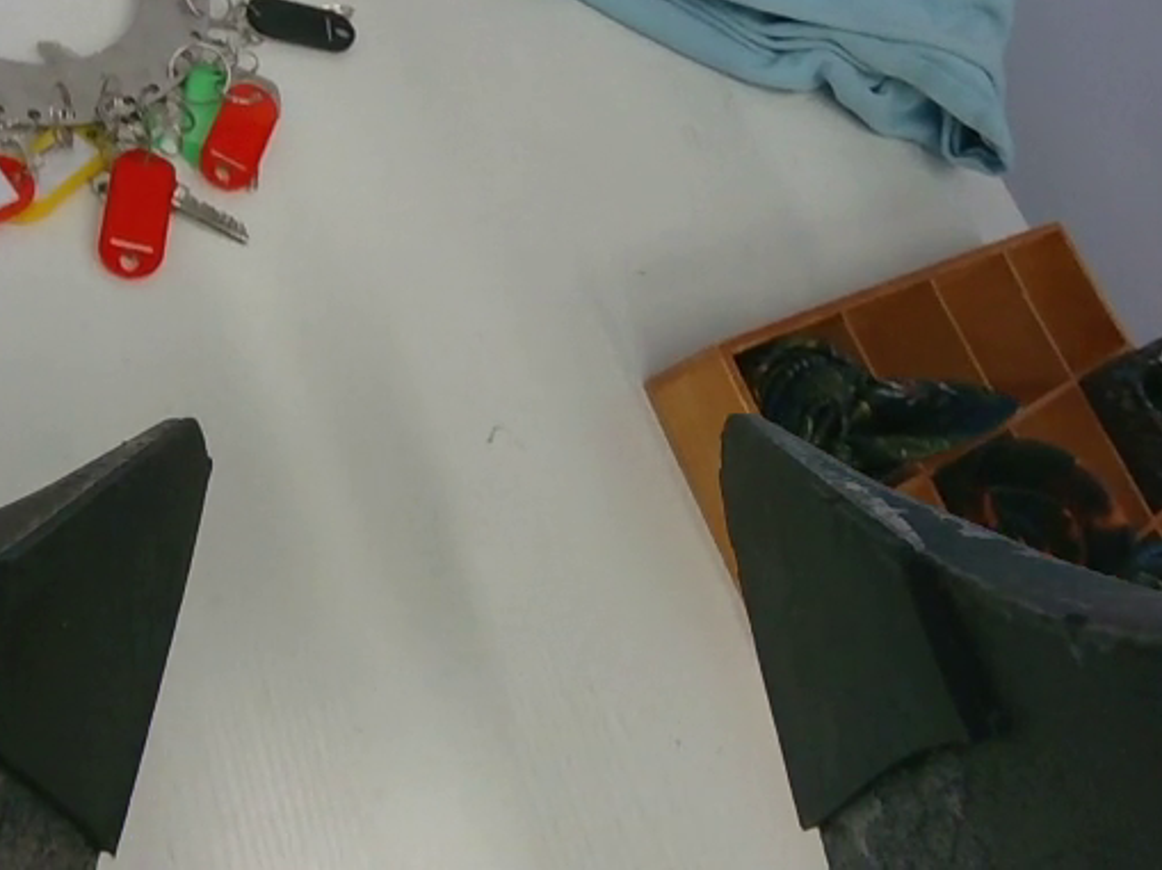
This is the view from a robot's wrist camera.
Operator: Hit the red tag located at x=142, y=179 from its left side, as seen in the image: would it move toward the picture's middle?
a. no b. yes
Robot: b. yes
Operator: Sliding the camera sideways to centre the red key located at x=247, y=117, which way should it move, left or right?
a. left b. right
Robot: a. left
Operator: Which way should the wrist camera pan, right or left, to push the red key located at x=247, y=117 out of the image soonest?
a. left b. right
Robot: b. right
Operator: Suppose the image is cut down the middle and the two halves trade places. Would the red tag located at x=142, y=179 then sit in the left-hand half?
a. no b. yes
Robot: a. no
